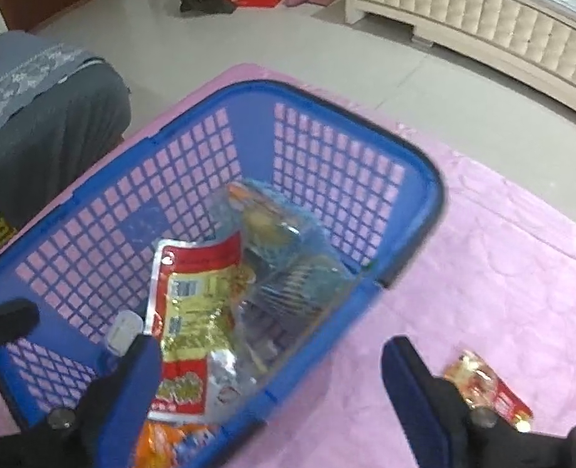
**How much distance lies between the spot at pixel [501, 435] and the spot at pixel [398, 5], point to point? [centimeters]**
About 138.7 cm, straight-line.

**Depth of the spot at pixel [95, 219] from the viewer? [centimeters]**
The depth is 20.0 cm.

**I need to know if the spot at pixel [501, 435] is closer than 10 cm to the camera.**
Yes.

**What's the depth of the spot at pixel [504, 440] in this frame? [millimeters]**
It's roughly 63 mm from the lens.

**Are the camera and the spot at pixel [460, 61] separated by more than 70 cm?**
Yes.

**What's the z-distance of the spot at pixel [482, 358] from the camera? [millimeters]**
Depth: 228 mm.

